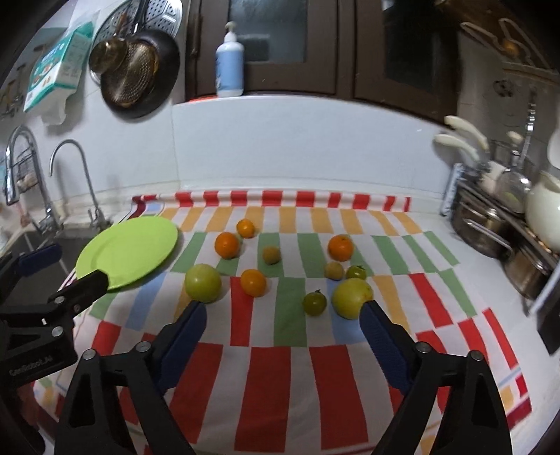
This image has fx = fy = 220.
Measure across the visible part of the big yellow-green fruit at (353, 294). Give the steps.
Actual size ≈ 4.9 cm
Edges: (338, 314), (364, 280)
Apparent size = sqrt((364 - 338)^2 + (314 - 280)^2) = 43 px
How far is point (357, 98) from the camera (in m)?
0.416
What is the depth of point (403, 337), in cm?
7.3
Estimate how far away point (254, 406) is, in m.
0.154
